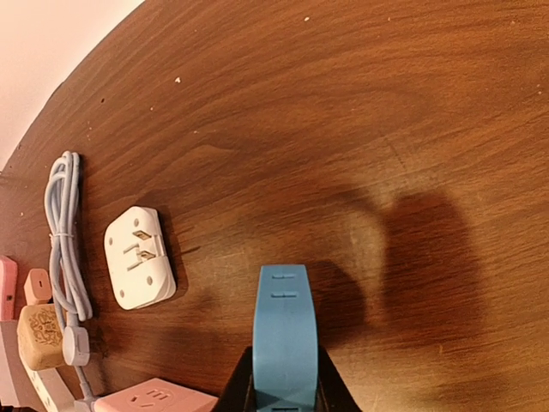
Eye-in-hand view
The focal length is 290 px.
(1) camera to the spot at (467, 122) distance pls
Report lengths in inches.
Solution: 4.5
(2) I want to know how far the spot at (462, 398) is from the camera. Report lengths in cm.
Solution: 9.7
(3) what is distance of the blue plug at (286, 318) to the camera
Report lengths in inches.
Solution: 2.9
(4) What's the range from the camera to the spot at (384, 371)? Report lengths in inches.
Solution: 4.6
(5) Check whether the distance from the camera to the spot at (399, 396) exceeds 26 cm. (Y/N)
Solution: N
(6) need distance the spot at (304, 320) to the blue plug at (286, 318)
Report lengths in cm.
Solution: 0.5
